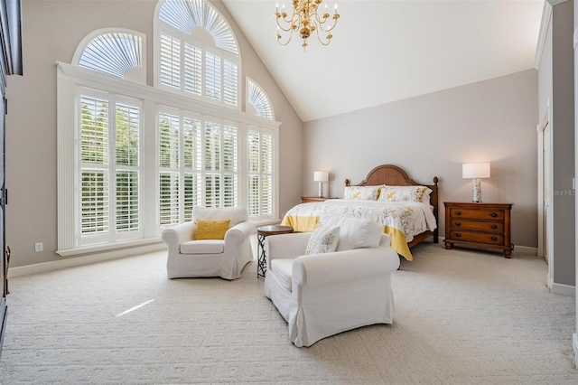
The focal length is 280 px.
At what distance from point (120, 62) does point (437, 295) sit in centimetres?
526

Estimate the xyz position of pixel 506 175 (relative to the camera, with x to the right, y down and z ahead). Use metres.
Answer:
(3.57, -0.27, 4.58)

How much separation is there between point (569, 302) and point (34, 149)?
6.03 metres

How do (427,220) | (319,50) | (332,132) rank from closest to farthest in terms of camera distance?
1. (427,220)
2. (319,50)
3. (332,132)

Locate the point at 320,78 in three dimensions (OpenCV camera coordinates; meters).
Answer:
(0.68, -2.50, 6.11)

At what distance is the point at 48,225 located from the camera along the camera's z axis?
3.62 metres

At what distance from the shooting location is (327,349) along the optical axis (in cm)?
184

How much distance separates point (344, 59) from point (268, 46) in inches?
67.4

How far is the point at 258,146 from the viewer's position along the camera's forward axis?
6434 millimetres

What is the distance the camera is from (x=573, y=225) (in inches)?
106

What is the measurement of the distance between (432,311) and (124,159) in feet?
14.7

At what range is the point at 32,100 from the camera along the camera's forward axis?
3477 mm

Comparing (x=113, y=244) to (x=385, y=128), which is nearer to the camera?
(x=113, y=244)

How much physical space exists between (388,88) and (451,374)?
5.25m

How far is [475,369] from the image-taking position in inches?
64.7

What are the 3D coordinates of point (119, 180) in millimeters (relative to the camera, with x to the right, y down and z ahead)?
(-2577, -186, 4242)

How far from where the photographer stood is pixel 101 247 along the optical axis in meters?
4.02

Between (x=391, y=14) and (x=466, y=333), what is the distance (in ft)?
14.7

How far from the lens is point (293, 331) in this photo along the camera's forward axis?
188cm

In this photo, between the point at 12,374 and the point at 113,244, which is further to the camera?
the point at 113,244

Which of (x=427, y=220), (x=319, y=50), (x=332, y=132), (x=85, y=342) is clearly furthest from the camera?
(x=332, y=132)

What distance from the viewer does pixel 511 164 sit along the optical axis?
4531mm

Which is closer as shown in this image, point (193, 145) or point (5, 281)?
point (5, 281)
